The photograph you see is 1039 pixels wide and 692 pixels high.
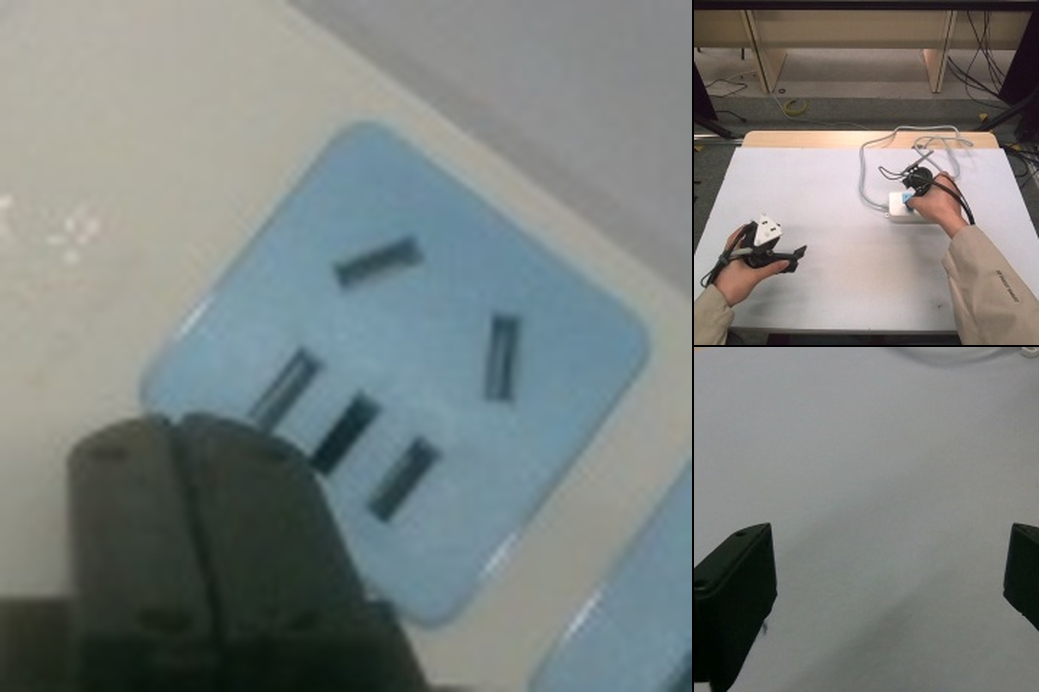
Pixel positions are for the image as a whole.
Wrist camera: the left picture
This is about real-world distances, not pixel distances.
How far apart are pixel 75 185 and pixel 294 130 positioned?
2.1cm

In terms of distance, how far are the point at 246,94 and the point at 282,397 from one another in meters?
0.029

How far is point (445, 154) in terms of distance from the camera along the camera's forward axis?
12.7cm

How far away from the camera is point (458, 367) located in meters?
0.122

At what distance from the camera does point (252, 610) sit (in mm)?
77

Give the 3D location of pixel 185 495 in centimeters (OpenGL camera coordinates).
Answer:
(-1.1, -1.0, -8.8)

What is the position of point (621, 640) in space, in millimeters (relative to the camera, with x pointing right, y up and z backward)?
(23, -26, -120)

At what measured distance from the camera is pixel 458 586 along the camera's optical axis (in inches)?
4.65

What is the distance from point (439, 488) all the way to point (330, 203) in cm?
2.7

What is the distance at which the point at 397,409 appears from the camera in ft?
0.395

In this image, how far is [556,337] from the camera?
0.409 feet

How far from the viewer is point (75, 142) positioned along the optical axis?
0.396 feet

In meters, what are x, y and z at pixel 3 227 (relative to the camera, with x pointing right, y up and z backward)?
(-0.031, 0.011, -0.117)

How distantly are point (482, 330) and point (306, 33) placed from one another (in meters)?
0.032

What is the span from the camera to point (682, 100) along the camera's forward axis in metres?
0.167

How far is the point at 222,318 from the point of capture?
0.391 ft

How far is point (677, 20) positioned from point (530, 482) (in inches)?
2.85

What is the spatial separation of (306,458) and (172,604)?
0.035m
